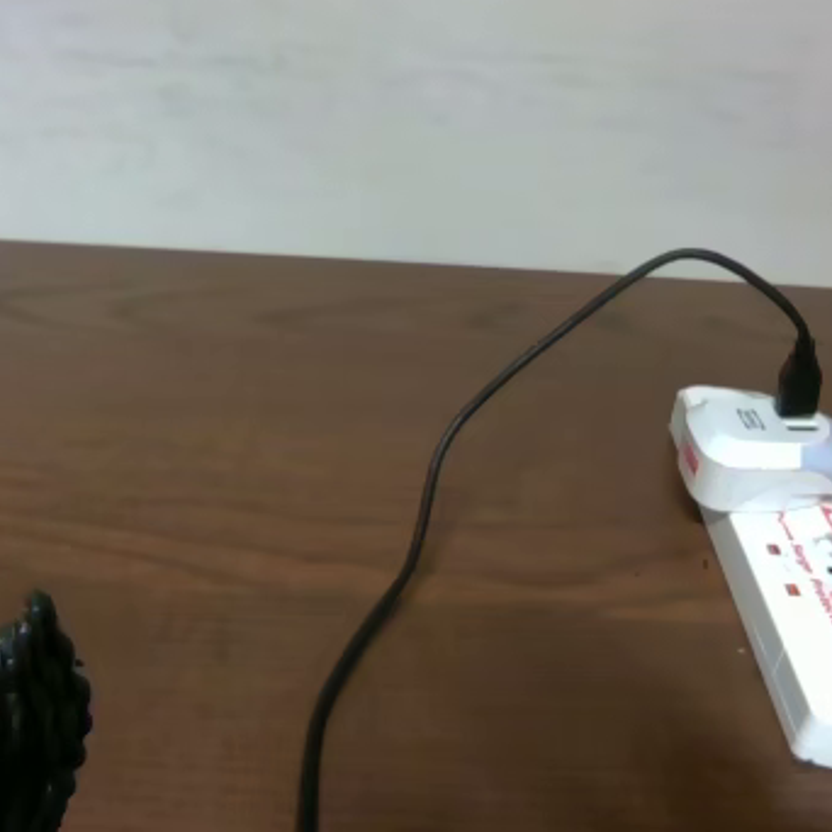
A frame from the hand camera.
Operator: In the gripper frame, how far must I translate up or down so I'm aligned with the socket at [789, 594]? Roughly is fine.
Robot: down: 12 centimeters
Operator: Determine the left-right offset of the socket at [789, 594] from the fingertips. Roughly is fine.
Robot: right: 13 centimeters
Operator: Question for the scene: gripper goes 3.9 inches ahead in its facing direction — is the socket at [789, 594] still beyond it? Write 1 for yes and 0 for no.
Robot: 1
